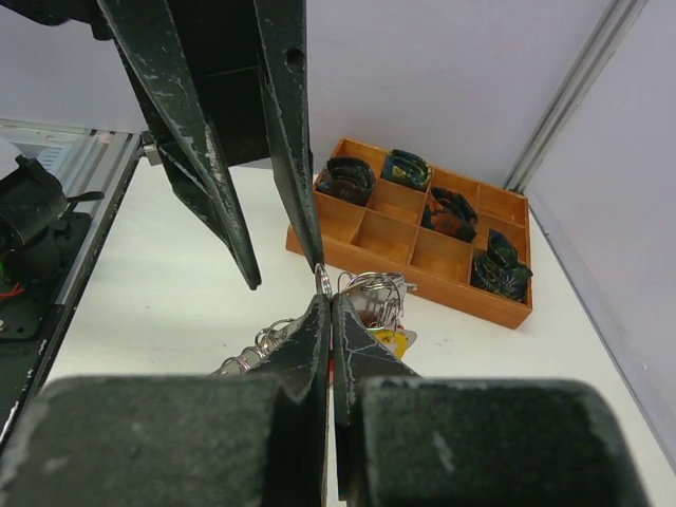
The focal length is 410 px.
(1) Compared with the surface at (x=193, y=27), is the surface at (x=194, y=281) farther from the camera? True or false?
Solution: true
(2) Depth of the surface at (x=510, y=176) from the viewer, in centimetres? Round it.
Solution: That's 84 centimetres.
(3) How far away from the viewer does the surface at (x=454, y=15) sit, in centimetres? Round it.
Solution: It's about 61 centimetres away.
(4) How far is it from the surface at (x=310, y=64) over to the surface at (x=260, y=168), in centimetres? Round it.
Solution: About 19 centimetres apart.
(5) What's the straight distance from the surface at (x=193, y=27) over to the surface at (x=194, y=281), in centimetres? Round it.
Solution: They're about 42 centimetres apart.
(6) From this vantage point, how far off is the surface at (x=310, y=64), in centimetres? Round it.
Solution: Its depth is about 65 centimetres.
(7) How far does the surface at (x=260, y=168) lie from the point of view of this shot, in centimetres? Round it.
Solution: Maybe 72 centimetres.
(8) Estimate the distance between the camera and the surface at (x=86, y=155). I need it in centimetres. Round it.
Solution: I'd say 66 centimetres.
